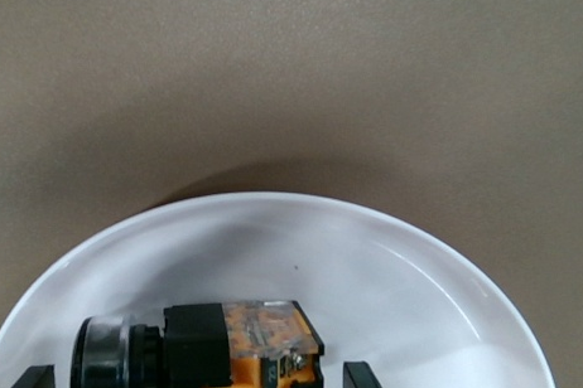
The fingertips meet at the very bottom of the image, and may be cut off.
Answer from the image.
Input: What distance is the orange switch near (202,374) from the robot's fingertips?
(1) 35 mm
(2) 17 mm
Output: 1
